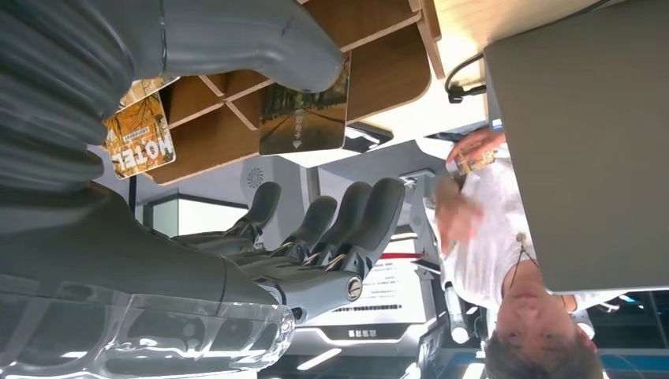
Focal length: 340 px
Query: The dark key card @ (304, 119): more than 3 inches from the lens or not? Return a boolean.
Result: true
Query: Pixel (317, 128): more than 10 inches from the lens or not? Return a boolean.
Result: false
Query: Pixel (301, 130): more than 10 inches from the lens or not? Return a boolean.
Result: false
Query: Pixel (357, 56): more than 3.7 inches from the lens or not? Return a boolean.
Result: true
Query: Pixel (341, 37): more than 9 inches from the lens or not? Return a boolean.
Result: false
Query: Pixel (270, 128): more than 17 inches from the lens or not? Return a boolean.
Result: false
